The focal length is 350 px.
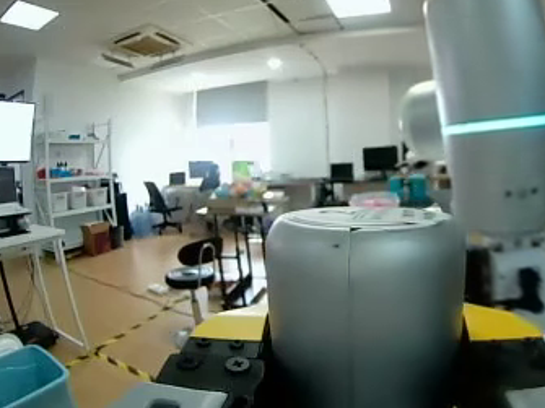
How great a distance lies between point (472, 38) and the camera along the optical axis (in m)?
0.174

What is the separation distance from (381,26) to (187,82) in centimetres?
325.0

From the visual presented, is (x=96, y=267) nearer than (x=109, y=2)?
No

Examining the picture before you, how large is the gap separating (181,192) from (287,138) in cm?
195.0

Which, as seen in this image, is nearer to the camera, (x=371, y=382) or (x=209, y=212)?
(x=371, y=382)

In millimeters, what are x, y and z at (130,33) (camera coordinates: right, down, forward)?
(-1787, -1850, 3453)

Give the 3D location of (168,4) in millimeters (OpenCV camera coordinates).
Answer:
(-1147, -1845, 2867)

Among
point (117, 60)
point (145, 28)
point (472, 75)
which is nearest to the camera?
point (472, 75)

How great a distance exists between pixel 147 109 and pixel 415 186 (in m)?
4.886

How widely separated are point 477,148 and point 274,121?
5.082 m

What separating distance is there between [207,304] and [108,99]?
3.815 metres

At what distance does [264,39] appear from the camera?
409.0 centimetres

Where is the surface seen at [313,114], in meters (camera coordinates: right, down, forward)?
(0.571, -1.299, 4.889)

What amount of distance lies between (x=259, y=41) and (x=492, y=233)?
14.624 feet

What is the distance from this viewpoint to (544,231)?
18.4cm

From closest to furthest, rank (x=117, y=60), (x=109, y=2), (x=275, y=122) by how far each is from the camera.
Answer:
(x=109, y=2) → (x=117, y=60) → (x=275, y=122)

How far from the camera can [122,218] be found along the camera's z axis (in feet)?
16.181

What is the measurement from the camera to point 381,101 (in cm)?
449.3

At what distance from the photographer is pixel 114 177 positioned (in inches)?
191.62

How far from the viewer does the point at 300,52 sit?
4.357 meters

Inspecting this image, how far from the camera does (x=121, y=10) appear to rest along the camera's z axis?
2.837 meters

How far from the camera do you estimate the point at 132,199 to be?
527.5 cm

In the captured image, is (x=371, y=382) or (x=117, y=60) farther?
(x=117, y=60)
